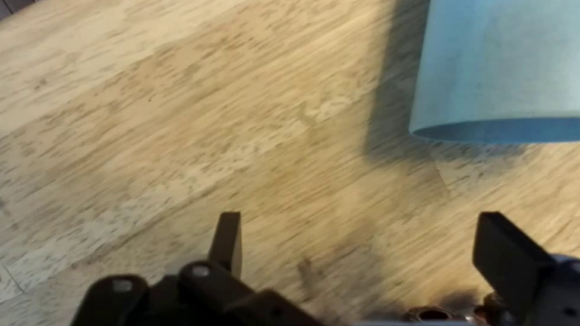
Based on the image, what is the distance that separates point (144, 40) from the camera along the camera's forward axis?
19.2cm

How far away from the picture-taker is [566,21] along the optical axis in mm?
152

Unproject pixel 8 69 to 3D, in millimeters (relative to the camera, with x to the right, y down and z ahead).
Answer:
(-120, -40, 184)

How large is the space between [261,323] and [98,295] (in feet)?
0.139

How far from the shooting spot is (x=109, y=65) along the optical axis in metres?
0.190

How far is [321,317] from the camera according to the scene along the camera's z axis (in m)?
0.219

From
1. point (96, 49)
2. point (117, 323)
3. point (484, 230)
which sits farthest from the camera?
point (96, 49)

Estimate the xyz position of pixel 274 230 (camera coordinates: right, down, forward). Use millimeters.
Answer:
(-8, 33, 210)

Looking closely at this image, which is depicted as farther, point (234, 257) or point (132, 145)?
point (132, 145)

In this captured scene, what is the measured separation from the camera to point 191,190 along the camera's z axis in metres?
0.202

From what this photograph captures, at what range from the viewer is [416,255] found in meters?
0.224

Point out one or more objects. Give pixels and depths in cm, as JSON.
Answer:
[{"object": "cup", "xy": [535, 46], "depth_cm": 15.5}]

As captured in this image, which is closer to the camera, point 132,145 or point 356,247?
point 132,145

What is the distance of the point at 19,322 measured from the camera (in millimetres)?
194

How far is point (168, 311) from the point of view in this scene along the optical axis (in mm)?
109

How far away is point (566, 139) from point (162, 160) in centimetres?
18.4

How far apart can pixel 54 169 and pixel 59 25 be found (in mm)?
62

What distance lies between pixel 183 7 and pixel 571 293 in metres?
0.176
